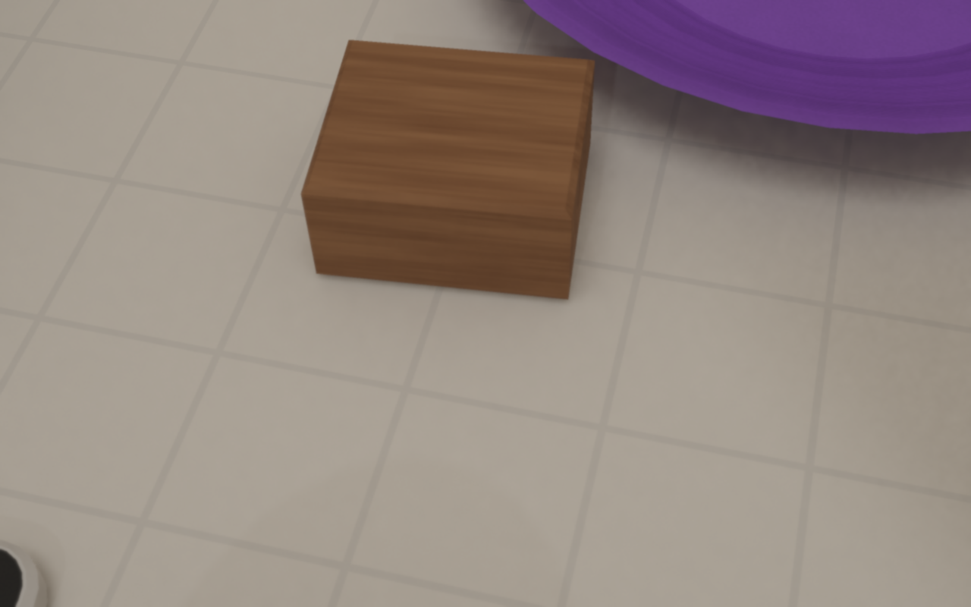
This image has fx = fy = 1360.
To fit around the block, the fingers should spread 2.0 inches.
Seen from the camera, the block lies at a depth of 9.6 inches.
